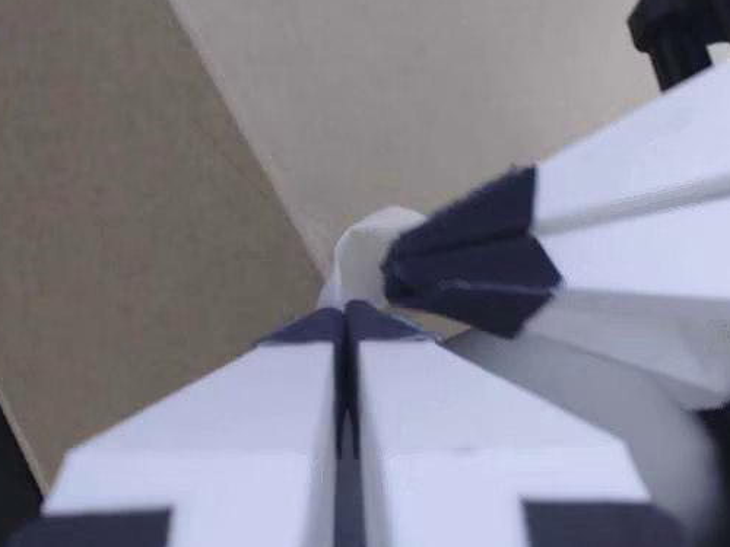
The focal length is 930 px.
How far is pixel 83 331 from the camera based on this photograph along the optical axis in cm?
21.4

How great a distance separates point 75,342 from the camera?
0.217 m

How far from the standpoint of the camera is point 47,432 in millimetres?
231

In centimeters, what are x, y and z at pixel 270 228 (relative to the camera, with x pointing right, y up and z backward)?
(-1.8, 0.9, -17.7)

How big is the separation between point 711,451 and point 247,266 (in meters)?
0.399

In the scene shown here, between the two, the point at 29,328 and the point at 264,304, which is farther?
the point at 29,328

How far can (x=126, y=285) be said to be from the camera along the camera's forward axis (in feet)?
0.666

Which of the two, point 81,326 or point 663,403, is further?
point 663,403

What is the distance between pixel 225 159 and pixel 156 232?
25 millimetres

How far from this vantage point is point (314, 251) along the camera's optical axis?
17.4cm

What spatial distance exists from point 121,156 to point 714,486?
397 mm

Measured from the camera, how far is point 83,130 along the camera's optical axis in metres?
0.201

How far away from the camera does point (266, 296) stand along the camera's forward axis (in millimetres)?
180

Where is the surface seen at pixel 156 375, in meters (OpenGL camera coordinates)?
(-0.045, -0.022, -0.202)

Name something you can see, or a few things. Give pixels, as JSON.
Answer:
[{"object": "box wall", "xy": [447, 53]}, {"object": "tape", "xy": [367, 244]}]

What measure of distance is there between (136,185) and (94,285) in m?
0.028

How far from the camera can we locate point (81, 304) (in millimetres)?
213

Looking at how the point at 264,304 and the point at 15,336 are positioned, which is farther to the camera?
the point at 15,336
